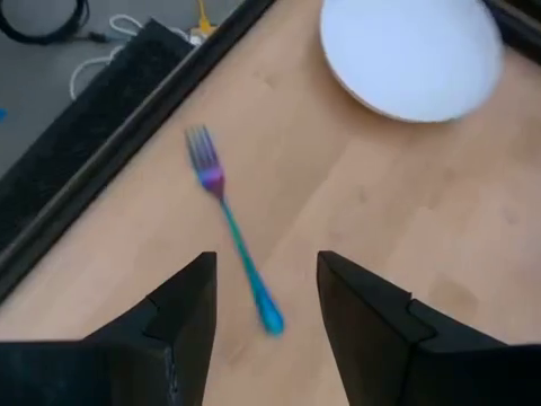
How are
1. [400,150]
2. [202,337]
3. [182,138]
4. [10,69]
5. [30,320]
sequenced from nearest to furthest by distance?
[202,337] → [30,320] → [182,138] → [400,150] → [10,69]

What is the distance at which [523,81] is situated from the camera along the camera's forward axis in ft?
1.424

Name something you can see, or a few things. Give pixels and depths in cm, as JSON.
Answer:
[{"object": "round white plate", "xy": [413, 53], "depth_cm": 41.2}, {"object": "slim iridescent teal-and-purple metal fork", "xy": [262, 302], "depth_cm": 32.0}, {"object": "light wooden table", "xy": [418, 226], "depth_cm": 36.7}]

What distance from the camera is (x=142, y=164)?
33.6 cm

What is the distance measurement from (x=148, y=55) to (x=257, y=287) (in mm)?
532

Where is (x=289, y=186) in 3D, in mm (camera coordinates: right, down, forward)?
(17, -16, 355)

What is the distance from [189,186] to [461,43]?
33.5cm

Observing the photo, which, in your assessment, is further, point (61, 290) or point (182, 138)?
point (182, 138)

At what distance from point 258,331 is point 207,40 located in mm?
284

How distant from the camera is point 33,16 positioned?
1.239 meters

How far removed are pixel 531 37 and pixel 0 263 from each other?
0.582 m

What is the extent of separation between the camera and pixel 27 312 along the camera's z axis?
0.286m

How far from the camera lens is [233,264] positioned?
0.327 meters

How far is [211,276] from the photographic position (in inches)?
3.41

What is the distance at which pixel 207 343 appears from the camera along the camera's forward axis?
0.085 metres

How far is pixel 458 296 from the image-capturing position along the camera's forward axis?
1.165 feet

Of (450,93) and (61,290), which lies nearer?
(61,290)

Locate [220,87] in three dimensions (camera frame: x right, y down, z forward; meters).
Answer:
(-0.052, -0.118, 0.370)
